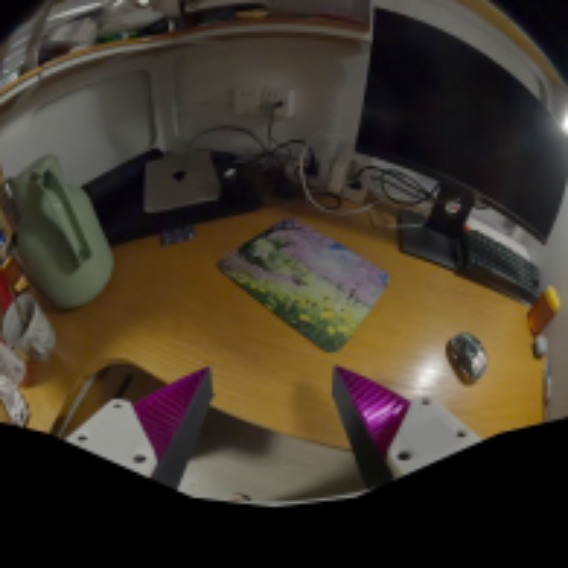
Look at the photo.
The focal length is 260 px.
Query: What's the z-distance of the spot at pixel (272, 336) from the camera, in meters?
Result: 0.376 m
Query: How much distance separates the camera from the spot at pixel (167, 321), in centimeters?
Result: 37.1 cm
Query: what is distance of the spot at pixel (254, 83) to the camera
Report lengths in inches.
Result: 22.4 in
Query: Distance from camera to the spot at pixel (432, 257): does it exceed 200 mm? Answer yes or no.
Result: Yes
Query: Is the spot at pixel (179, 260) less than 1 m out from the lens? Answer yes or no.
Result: Yes
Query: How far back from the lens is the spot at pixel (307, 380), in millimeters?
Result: 335 mm
